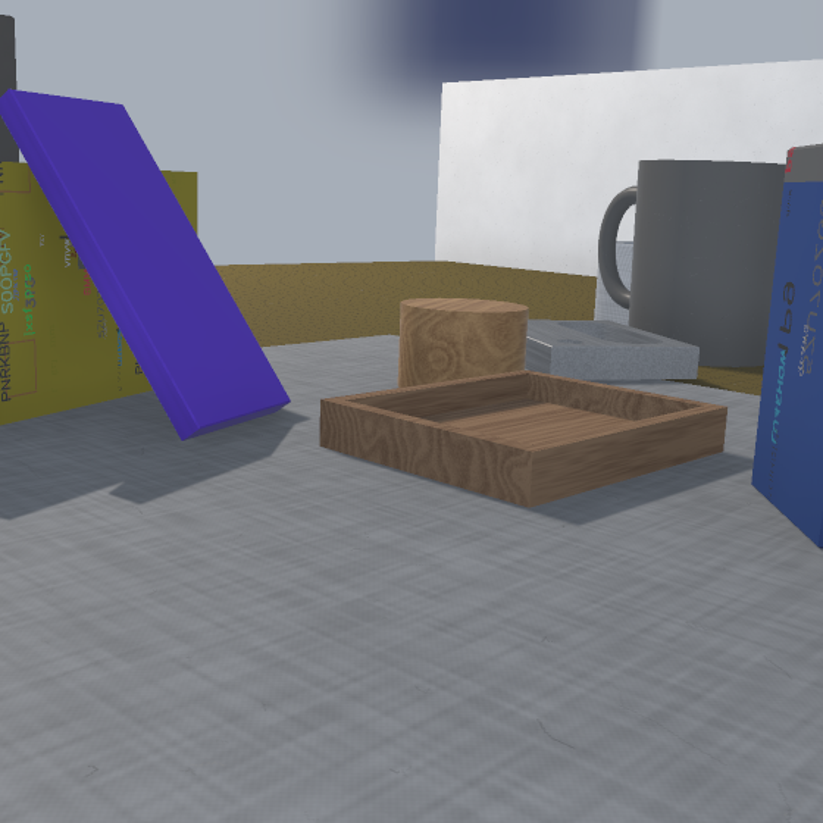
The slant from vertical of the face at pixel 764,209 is 1 deg.
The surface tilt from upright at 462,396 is 0 deg.
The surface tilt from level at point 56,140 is 54 deg.
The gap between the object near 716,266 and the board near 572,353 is 1.1 centimeters.
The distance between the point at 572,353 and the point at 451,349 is 7.5 centimeters.
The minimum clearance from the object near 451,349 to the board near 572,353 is 2.2 centimeters.
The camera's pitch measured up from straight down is 78 deg.
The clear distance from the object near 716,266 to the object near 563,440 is 16.9 centimeters.
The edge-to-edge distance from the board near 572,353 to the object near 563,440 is 6.6 centimeters.
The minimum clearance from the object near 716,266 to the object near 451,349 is 12.7 centimeters.
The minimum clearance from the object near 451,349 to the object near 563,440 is 1.8 centimeters.
